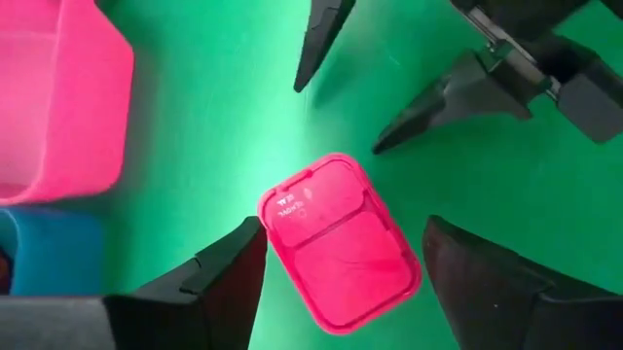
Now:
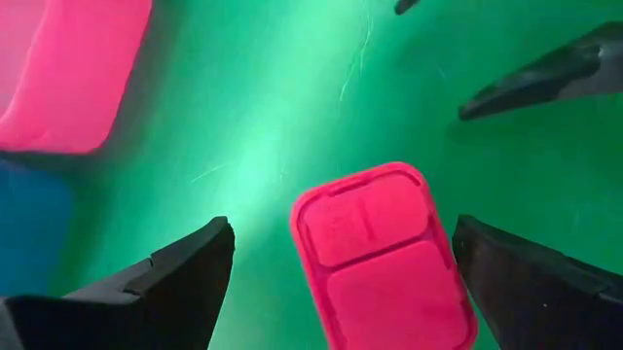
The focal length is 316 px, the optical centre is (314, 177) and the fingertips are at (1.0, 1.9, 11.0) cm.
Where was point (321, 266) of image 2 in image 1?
[286, 247]
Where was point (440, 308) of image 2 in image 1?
[386, 263]
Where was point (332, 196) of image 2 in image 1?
[286, 191]
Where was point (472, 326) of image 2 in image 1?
[415, 272]
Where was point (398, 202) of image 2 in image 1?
[337, 184]
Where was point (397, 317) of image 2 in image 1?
[351, 278]
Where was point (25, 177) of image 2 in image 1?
[59, 218]
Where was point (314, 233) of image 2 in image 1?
[277, 222]
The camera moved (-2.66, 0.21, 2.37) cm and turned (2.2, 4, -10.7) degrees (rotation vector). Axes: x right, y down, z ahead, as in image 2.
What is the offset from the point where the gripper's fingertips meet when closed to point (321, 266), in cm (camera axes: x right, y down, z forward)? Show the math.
Match in image 1: (286, 247)
Lens distortion: small
With the camera's turn undone = (286, 247) rotated by (-2.2, -4, 10.7) degrees = (249, 252)
Disparity in x = 249 - 321 = -72 px
Pixels from centre = 249 - 314 = -65 px
Depth = (focal length * move right - pixels from centre * move ahead) / disparity = (316 * (-2.66) - (-65) * 2.37) / (-72) = (-840.56 - (-154.05)) / (-72) = -686.51 / (-72) = 9.5 cm
Right of the camera = (x - centre x) * depth / focal length = (321 - 314) * 9.5 / 316 = 0.2 cm
Down from the camera = (y - centre y) * depth / focal length = (266 - 177) * 9.5 / 316 = 2.7 cm
Offset = (right, down, depth) - fingertips = (0.2, 2.7, 9.5) - (1.0, 1.9, 11.0) = (-0.8, 0.8, -1.5) cm
Between the fingers? yes
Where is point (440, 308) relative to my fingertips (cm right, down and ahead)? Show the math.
Match in image 1: (386, 263)
Lens distortion: small
With the camera's turn undone = (386, 263) rotated by (-2.2, -4, 10.7) degrees = (346, 285)
Disparity in x = 346 - 440 = -94 px
Pixels from centre = 346 - 314 = 32 px
Depth = (focal length * move right - pixels from centre * move ahead) / disparity = (316 * (-2.66) - 32 * 2.37) / (-94) = (-840.56 - 75.84) / (-94) = -916.4 / (-94) = 9.7 cm
Right of the camera = (x - centre x) * depth / focal length = (440 - 314) * 9.7 / 316 = 3.9 cm
Down from the camera = (y - centre y) * depth / focal length = (308 - 177) * 9.7 / 316 = 4.0 cm
Offset = (right, down, depth) - fingertips = (3.9, 4.0, 9.7) - (1.0, 1.9, 11.0) = (2.9, 2.1, -1.3) cm
Between the fingers? maybe
